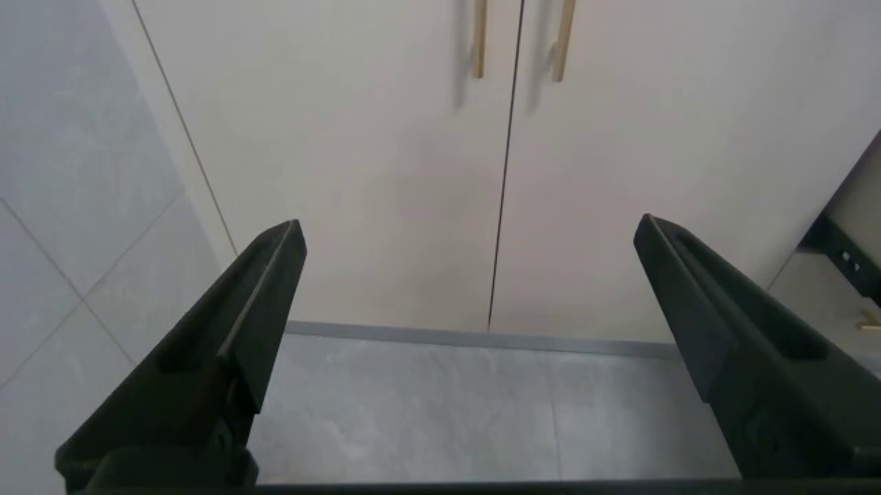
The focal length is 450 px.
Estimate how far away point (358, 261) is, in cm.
68.3
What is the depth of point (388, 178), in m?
0.574
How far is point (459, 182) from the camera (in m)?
0.571
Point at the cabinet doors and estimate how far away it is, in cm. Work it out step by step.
Pixel: (516, 164)
Opposite edges: (507, 171), (848, 171)
Apparent size = 848 - 507 = 341 px
Real size ~ 40.2 cm
Depth = focal length * real size / apparent size = 450 * 40.2 / 341 = 53.0 cm
